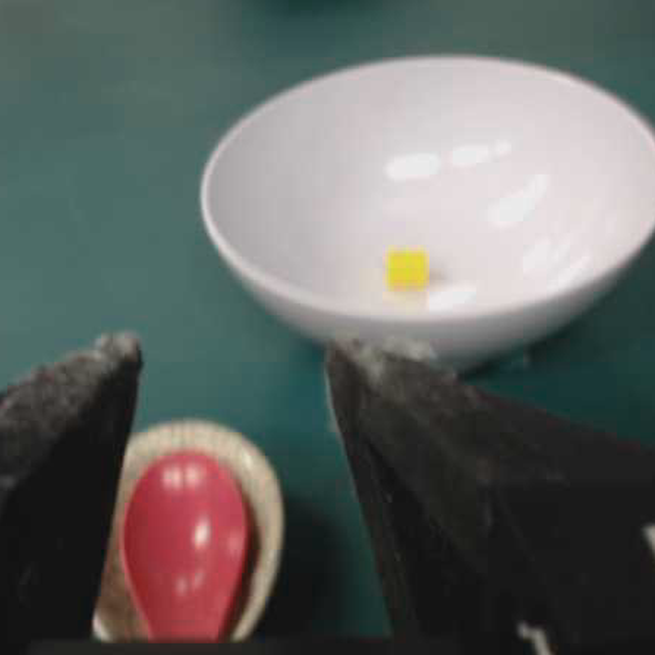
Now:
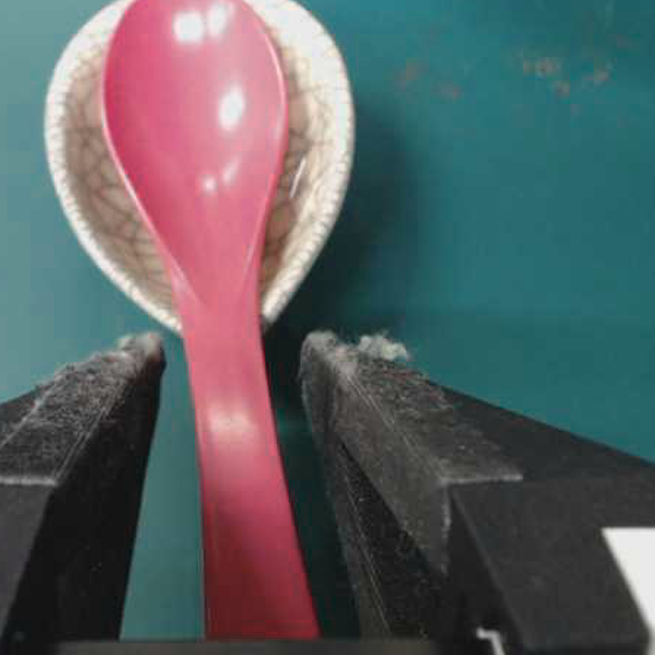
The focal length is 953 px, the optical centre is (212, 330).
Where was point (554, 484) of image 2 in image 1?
on the gripper
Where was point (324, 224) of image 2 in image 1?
[257, 610]
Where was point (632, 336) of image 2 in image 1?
out of view
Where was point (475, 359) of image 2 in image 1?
out of view
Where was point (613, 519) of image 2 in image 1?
on the gripper
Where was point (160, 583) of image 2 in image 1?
out of view
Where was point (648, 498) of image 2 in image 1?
on the gripper
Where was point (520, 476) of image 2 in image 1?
on the gripper
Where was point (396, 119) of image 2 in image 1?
[330, 521]
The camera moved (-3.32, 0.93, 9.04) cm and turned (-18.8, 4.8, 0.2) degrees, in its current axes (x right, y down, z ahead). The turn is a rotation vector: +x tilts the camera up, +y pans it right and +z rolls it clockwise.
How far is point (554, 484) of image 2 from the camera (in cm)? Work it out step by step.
In image 1: it moves with the camera, so can't triangulate
Depth by eye ≈ 9.5 cm
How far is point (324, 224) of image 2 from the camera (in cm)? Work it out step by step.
In image 1: (257, 610)
Lens distortion: small
With the camera's turn undone = (257, 610) rotated by (18.8, -4.8, -0.2) degrees = (177, 289)
Parallax in x = 177 - 324 = -147 px
Pixels from centre = 177 - 212 = -35 px
Depth = (focal length · move right - pixels from centre · move ahead) / parallax = (953 · (-3.32) - (-35) · 9.04) / (-147) = (-3163.96 - (-316.4)) / (-147) = -2847.56 / (-147) = 19.4 cm
